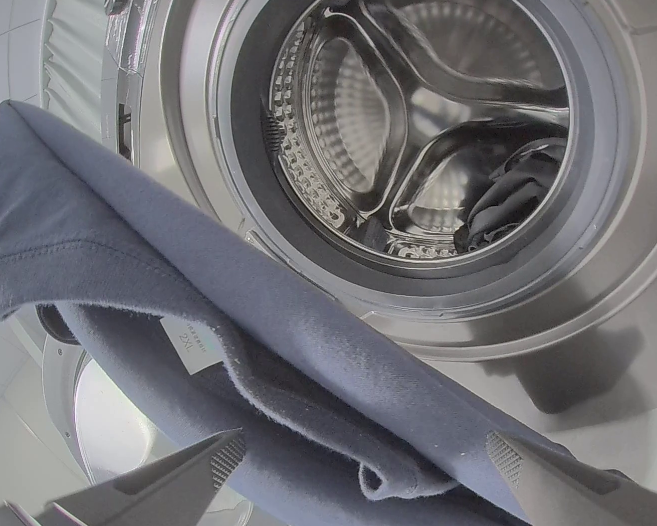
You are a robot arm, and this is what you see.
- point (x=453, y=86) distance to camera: 338 millimetres
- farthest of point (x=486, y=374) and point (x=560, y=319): Point (x=486, y=374)
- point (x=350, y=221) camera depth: 562 millimetres
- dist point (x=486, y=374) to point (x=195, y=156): 420 millimetres
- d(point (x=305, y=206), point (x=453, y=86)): 296 millimetres
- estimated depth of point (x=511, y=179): 261 millimetres
